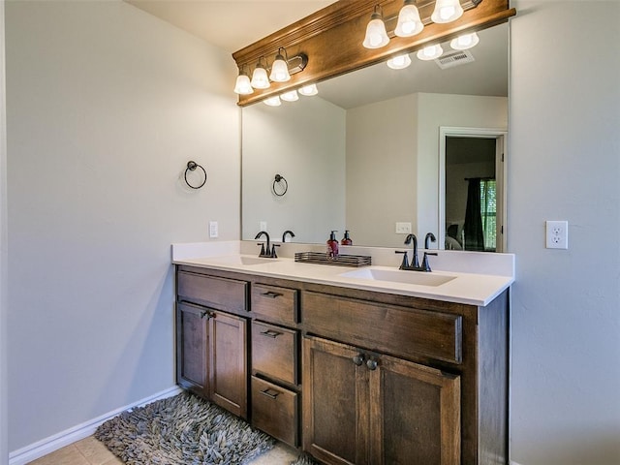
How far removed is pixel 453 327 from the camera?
1.12 meters

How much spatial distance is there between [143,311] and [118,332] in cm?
17

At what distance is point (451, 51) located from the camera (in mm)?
1656

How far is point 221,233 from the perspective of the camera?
250 centimetres

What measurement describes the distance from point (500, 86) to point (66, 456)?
2657 mm

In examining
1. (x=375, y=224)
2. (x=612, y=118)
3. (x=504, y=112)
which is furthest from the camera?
(x=375, y=224)

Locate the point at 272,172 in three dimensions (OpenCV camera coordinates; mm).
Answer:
(-274, -437, 2521)

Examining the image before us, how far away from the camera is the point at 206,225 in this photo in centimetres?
240

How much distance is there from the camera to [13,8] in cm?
158

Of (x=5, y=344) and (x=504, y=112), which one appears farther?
(x=504, y=112)

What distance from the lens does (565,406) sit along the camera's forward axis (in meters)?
1.37

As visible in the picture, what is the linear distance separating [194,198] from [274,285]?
1031 millimetres

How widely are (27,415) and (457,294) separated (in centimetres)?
200

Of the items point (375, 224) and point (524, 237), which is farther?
point (375, 224)

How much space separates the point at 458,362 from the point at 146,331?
5.85ft

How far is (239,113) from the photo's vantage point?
261cm

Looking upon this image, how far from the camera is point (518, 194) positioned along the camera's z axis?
4.82 ft

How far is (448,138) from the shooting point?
1709 millimetres

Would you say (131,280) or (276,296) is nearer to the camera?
(276,296)

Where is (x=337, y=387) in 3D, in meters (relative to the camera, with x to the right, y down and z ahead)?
(0.11, 0.64, 1.42)

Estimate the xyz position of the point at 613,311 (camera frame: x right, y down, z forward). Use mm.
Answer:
(1130, 294, 1278)

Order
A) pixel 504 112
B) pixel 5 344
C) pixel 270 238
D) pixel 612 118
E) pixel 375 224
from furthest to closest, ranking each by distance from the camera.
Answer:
pixel 270 238, pixel 375 224, pixel 504 112, pixel 612 118, pixel 5 344

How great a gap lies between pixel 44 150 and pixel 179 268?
94 cm
